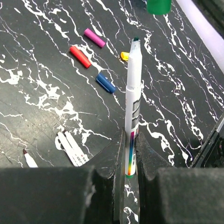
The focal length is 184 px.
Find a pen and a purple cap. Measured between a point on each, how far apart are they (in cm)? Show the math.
Pen: at (132, 107), depth ≈ 12.6 cm
Purple cap: at (94, 37), depth ≈ 33.8 cm
Offset in the image plane ≈ 15.2 cm
Depth offset = 33.8 − 12.6 = 21.2 cm
Distance = √(offset in the image plane² + depth offset²) = √(15.2² + 21.2²) = 26.1 cm
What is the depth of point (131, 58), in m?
0.107
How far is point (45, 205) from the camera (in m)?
0.030
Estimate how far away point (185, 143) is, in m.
0.403
